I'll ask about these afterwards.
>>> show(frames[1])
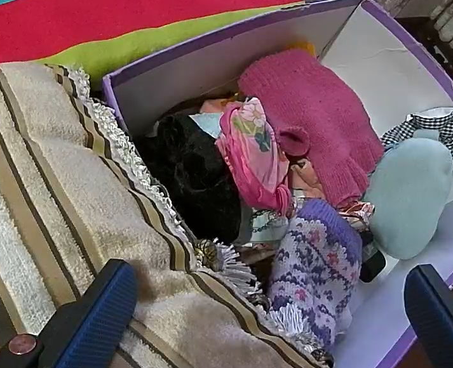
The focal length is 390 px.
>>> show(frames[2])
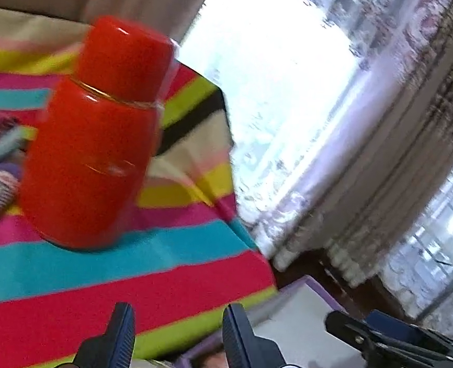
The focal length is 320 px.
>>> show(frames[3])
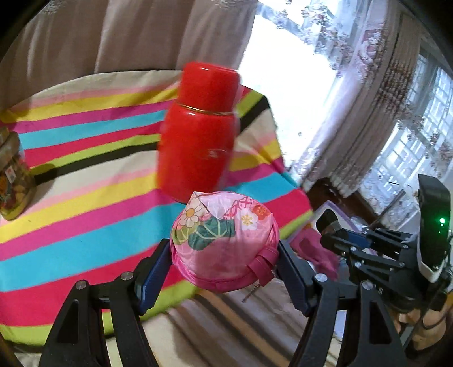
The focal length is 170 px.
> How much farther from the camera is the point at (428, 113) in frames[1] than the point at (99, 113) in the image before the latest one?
97 mm
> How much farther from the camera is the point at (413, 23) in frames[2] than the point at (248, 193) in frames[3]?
630 mm
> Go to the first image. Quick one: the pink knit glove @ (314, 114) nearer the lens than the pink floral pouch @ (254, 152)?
No
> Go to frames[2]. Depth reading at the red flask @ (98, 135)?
257 mm
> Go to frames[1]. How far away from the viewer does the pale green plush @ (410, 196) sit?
323 mm
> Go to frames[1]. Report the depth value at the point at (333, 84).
326 mm
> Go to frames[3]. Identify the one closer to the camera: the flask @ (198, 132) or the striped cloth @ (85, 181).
The flask
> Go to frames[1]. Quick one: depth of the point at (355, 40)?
396 mm
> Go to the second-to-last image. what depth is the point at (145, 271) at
343 mm
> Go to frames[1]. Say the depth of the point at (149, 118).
292 mm
